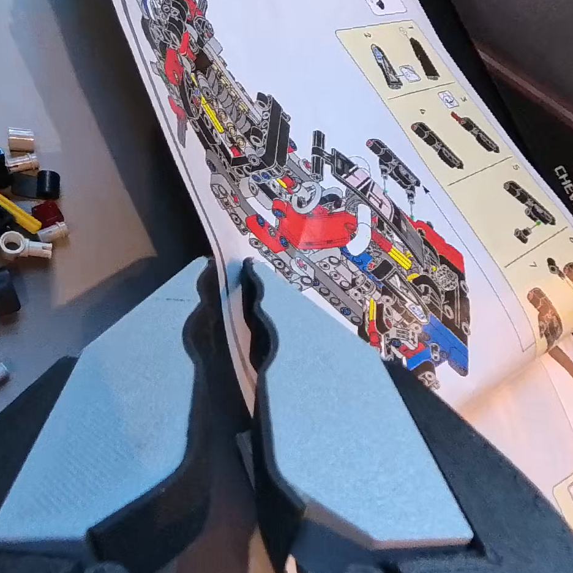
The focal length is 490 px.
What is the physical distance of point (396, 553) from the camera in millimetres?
63

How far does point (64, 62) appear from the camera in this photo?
0.181m

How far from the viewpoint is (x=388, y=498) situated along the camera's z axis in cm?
7.0

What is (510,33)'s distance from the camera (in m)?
0.282

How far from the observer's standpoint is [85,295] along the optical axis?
0.161m

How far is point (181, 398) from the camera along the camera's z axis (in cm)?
8.4

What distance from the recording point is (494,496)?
0.073m

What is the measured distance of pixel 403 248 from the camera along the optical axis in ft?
0.652
